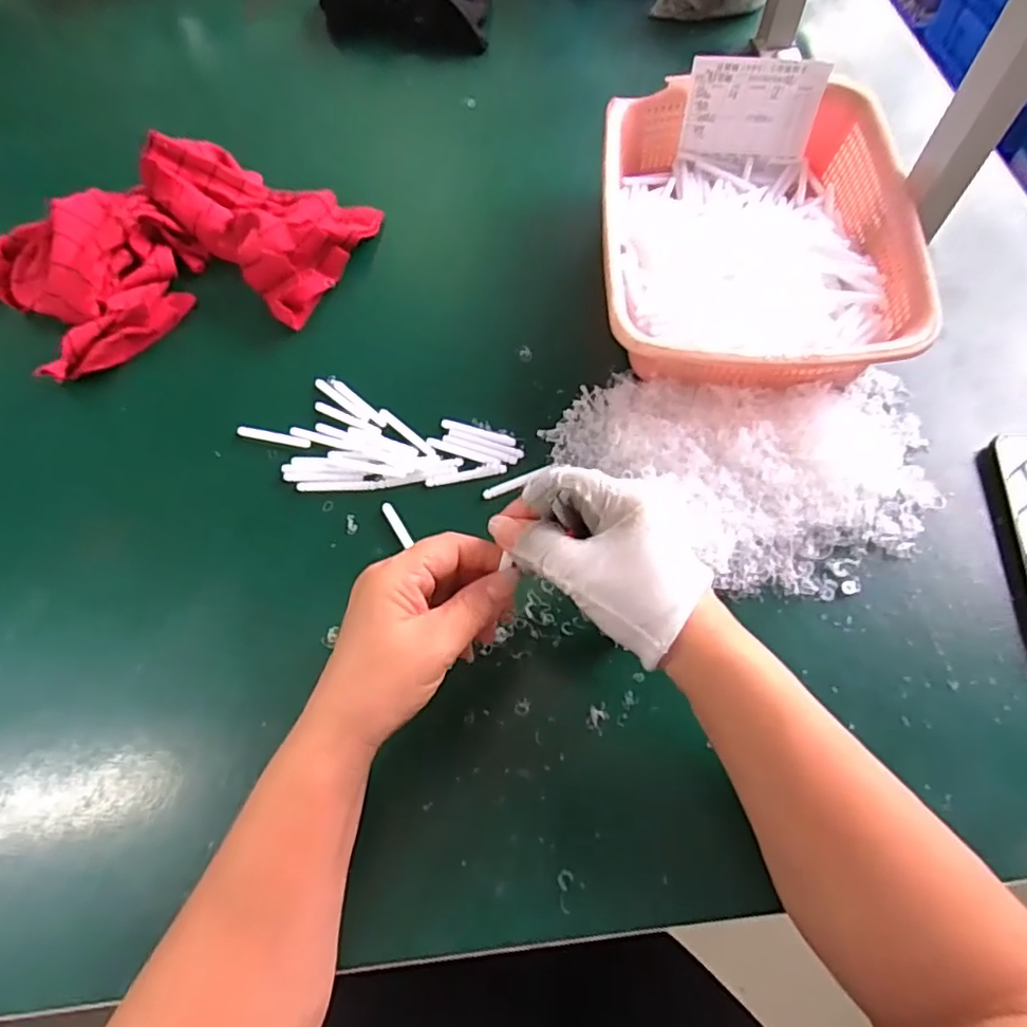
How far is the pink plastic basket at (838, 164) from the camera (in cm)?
48.9
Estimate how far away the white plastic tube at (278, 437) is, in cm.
48.2
